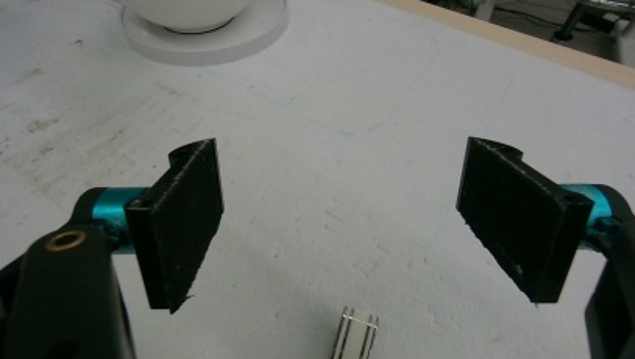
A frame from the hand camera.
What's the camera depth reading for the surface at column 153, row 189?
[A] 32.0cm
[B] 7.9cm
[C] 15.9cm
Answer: [B] 7.9cm
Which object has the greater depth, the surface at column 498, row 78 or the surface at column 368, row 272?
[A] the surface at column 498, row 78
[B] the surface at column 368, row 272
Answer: [A] the surface at column 498, row 78
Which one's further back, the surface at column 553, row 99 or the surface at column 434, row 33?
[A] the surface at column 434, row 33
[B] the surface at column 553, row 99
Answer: [A] the surface at column 434, row 33
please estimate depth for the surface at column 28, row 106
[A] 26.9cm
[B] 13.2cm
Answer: [A] 26.9cm
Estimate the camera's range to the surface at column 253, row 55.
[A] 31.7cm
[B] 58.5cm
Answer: [A] 31.7cm
